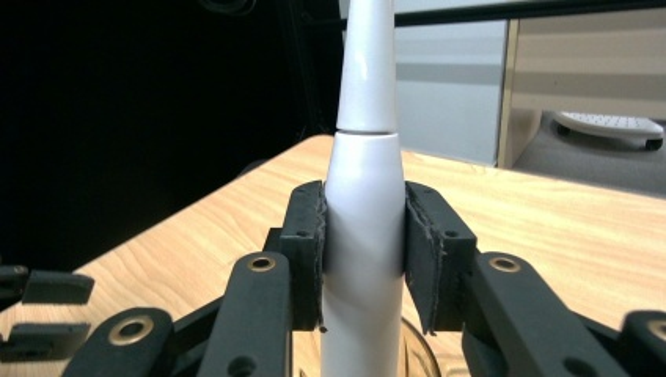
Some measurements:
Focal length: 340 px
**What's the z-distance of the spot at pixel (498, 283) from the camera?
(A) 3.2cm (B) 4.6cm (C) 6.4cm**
C

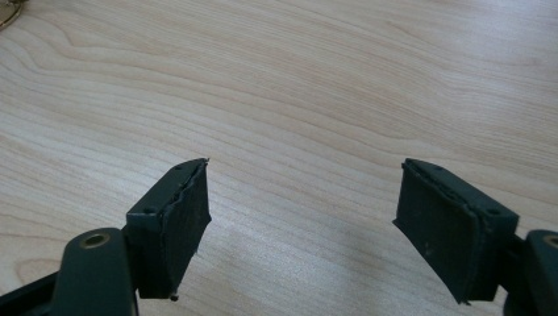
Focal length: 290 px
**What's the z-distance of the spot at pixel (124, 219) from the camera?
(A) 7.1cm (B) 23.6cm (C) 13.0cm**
C

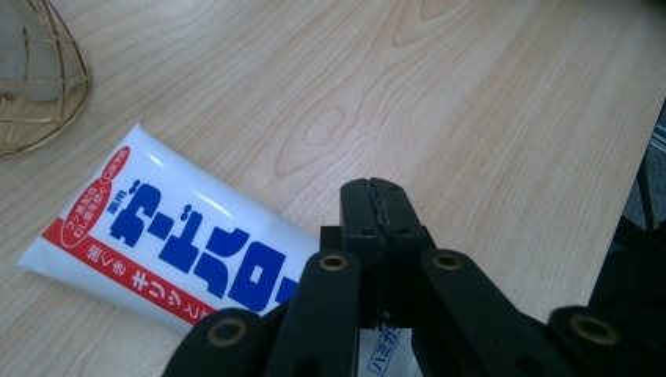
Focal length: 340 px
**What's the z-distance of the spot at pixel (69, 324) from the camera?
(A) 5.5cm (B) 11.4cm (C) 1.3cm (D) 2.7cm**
B

